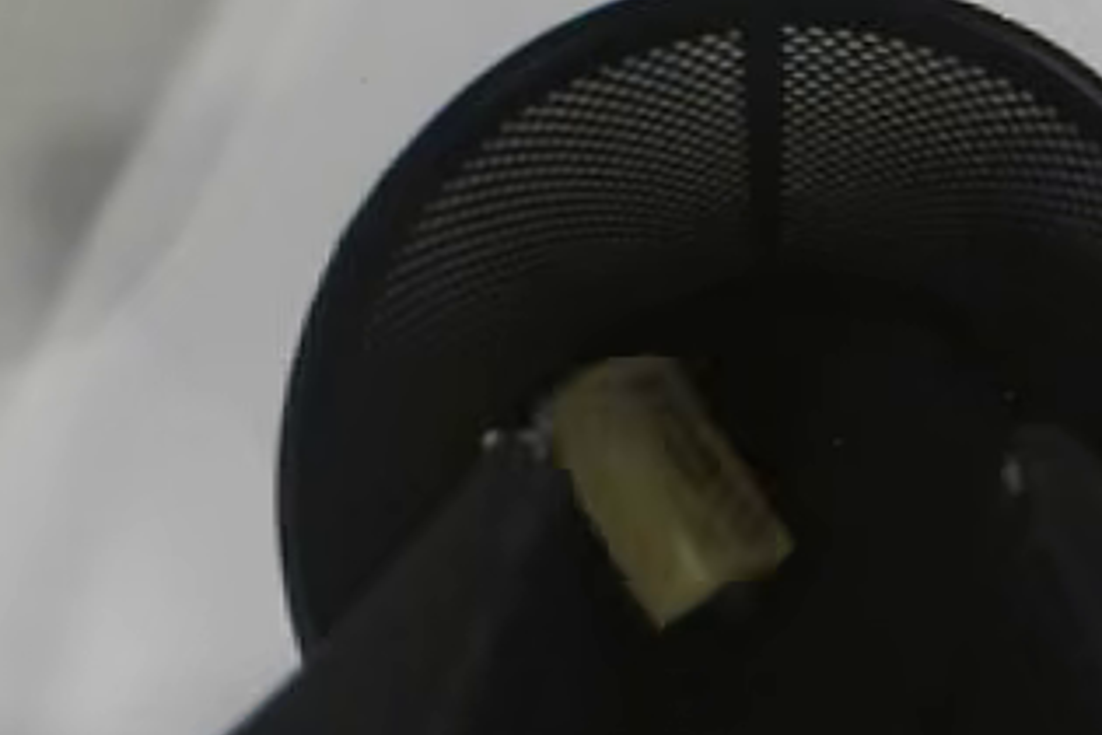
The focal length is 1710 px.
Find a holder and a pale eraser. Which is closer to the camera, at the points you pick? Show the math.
Holder: at (778, 29), depth ≈ 15.8 cm
Pale eraser: at (669, 481), depth ≈ 22.0 cm
Depths: 15.8 < 22.0
Closer: holder
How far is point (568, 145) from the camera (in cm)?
16.3
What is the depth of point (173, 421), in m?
0.239
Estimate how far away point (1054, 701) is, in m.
0.093
